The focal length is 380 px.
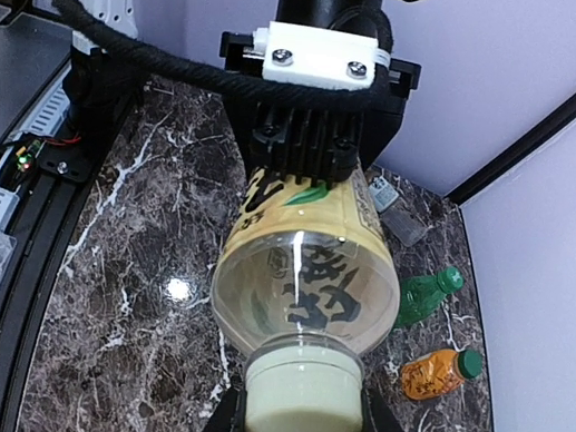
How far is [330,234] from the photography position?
10.3 cm

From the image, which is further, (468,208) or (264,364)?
(468,208)

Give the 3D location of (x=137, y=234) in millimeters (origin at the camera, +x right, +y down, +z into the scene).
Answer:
(-182, 22, 438)

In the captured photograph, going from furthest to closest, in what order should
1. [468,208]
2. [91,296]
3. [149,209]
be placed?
[468,208], [149,209], [91,296]

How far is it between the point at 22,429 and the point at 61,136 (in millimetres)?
355

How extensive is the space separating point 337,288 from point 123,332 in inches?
13.72

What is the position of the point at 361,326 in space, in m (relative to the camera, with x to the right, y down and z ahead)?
(0.021, 0.032, 0.105)

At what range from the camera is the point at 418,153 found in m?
0.771

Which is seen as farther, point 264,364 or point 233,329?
point 233,329

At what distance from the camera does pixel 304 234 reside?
10.3 cm

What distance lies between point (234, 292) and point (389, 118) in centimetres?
12.1

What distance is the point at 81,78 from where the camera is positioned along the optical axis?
36.2cm

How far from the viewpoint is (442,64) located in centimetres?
58.8

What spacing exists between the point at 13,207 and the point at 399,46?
1.994ft

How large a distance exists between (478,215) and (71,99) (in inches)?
32.09

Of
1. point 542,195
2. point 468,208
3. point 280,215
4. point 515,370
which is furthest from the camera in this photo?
point 468,208

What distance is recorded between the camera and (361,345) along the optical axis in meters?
0.106

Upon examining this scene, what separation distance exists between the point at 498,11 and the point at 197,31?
19.68 inches

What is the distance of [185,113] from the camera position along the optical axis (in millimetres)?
571

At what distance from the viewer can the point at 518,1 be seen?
0.467 m

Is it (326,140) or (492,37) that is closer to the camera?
(326,140)

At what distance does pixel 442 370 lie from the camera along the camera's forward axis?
0.447 metres

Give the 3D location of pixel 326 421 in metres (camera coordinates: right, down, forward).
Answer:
(0.008, 0.046, 0.077)
